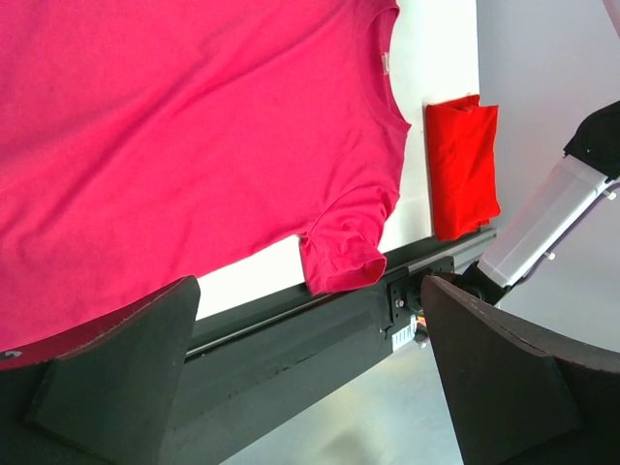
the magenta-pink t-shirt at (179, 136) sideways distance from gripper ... 12.5 centimeters to the left
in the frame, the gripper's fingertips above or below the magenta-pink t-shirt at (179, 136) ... below
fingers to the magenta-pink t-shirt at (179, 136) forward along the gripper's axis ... 22.4 centimeters
